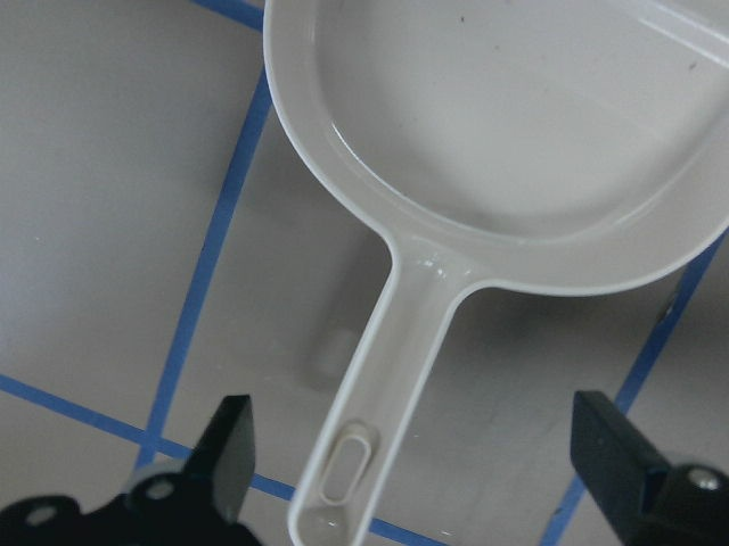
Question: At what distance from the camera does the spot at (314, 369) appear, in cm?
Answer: Its depth is about 29.6 centimeters.

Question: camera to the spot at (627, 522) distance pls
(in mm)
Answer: That's 113 millimeters.

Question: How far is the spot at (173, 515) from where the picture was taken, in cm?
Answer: Around 8.9 centimeters.

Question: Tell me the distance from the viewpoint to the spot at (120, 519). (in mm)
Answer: I'd say 94 millimeters.

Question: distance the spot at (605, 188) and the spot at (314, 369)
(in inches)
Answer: Roughly 7.1 inches.

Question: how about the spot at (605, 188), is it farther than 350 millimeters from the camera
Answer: nope

